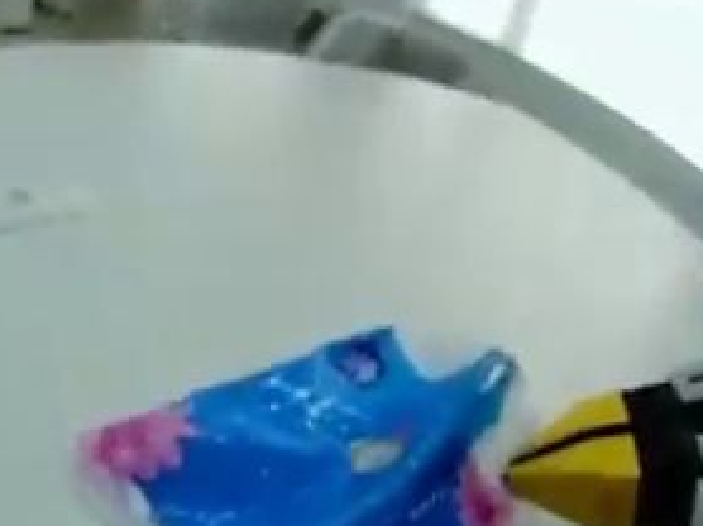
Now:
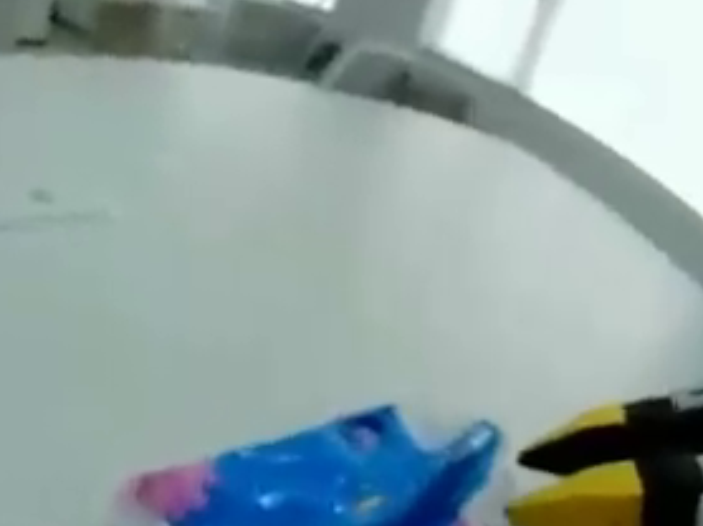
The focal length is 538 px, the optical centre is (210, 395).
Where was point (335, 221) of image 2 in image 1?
[328, 199]
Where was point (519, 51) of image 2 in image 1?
[510, 11]
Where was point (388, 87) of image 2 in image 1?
[378, 54]
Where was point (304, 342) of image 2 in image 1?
[301, 334]
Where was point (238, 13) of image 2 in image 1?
out of view
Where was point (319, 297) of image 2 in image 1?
[315, 283]
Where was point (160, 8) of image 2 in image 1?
out of view
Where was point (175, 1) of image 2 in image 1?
out of view
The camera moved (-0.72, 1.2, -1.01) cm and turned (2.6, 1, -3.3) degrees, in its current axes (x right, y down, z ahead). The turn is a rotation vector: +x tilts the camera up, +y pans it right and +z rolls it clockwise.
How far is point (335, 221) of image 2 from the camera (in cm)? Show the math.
Same point in image 1: (328, 199)
Lens distortion: too large to triangulate
Estimated depth ≈ 41.3 cm
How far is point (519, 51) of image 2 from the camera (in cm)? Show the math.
Same point in image 1: (510, 11)
Lens distortion: too large to triangulate
Estimated depth ≈ 168.1 cm
